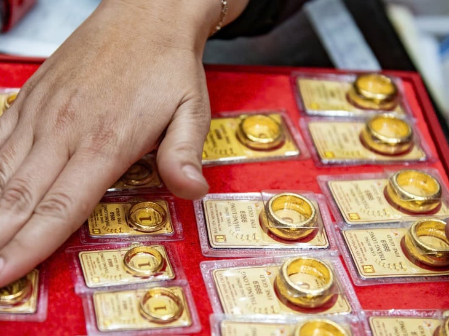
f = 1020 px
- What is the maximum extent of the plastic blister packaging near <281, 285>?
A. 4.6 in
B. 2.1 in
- B. 2.1 in
